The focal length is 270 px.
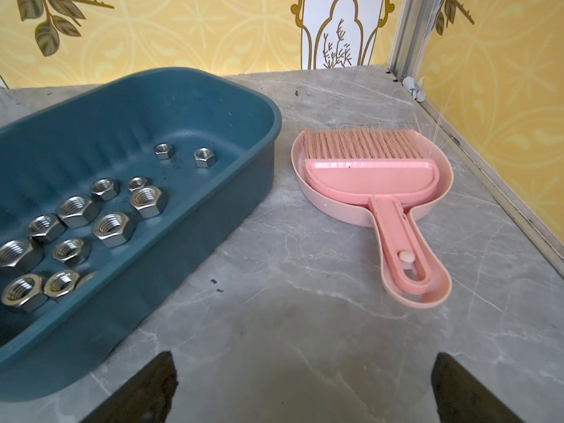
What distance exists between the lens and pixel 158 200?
0.238m

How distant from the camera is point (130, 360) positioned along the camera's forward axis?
0.167 meters

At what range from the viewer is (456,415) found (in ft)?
0.254

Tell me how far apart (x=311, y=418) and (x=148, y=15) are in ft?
1.551

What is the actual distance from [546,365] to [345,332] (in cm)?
12.8

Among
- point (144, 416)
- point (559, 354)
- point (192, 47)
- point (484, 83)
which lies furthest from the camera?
point (192, 47)

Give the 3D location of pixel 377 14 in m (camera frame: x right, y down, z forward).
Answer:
(0.153, -0.293, 0.419)

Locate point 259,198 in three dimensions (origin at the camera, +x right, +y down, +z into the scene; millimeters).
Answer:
(-19, -11, 235)

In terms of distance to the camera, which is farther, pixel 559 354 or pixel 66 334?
pixel 559 354

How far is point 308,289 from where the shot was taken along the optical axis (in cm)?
19.3

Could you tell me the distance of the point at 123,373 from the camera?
0.163 m

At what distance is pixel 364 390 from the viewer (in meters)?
0.152

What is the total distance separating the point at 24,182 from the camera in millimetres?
222

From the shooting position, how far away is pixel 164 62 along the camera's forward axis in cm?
42.3

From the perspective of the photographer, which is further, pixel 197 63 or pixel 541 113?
pixel 197 63

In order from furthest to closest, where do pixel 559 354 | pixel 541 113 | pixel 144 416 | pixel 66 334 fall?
pixel 541 113 > pixel 559 354 > pixel 66 334 > pixel 144 416

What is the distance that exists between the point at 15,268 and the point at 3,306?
25 mm

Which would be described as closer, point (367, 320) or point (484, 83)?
point (367, 320)

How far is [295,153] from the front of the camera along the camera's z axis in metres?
0.272

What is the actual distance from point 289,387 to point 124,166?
9.68 inches

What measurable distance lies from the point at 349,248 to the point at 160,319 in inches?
5.72

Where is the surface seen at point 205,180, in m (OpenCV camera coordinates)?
(-0.074, -0.028, 0.267)

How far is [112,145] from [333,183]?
213 mm
